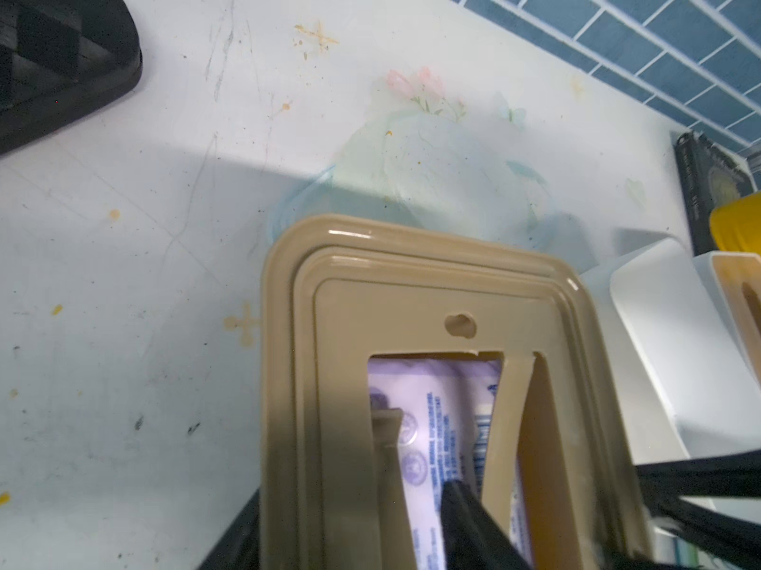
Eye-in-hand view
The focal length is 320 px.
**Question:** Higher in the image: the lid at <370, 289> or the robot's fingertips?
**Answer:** In the image, the lid at <370, 289> appears higher than the robot's fingertips.

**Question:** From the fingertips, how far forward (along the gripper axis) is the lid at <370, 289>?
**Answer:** It's 2.1cm.

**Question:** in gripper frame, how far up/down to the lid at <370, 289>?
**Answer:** Move the gripper 5.0cm up.

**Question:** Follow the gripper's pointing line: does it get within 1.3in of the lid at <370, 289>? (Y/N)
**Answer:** N

